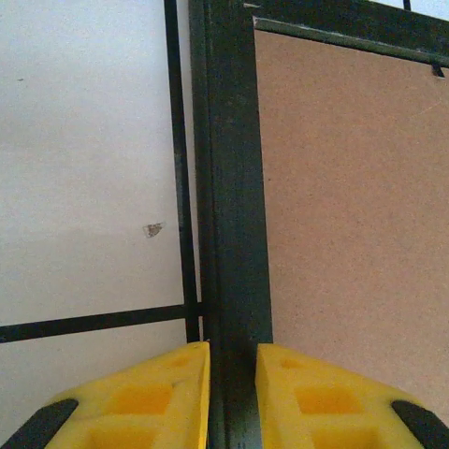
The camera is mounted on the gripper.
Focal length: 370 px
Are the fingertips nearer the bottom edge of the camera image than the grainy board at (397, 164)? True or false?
True
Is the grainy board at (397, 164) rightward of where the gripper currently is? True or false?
True
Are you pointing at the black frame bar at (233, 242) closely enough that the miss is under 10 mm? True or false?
False
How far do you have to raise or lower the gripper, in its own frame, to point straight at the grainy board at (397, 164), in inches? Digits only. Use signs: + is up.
1.3
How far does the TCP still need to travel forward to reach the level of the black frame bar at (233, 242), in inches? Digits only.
0.9
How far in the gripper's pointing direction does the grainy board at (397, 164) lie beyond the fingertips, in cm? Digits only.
6.6
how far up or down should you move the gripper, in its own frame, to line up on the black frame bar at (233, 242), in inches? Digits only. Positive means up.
0.9
